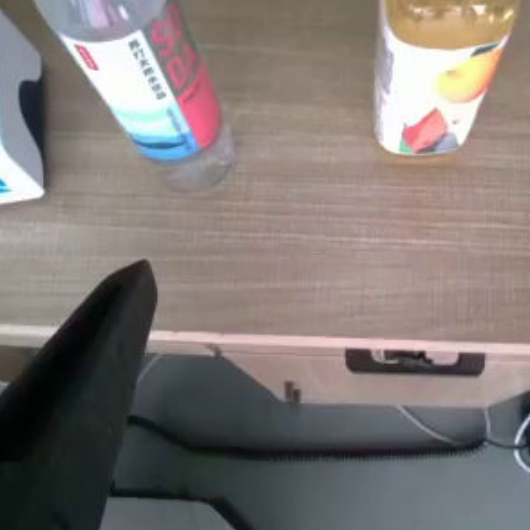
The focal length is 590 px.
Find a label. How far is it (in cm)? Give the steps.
Location: (145, 67)
Opposite edges: (109, 104), (203, 64)
Size in pixels = √((203 − 109)² + (104 − 64)²) = 102 px
Real size ≈ 5.0 cm
Distance = focal length × real size ÷ size in pixels = 590 × 5.0 ÷ 102 = 28.9 cm
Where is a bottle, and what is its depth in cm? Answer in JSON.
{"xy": [116, 22], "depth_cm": 24.1}
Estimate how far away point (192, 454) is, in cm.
102.6
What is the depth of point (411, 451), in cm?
103.2
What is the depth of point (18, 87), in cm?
37.1
